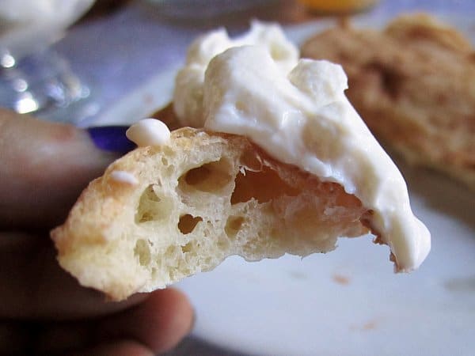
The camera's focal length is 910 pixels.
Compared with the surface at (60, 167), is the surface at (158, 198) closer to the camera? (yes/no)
Yes.

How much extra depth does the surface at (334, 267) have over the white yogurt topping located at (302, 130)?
0.081 m.

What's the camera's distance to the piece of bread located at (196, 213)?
0.164 m.

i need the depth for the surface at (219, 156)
0.164 m.

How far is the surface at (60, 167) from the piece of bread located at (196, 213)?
0.039 m.

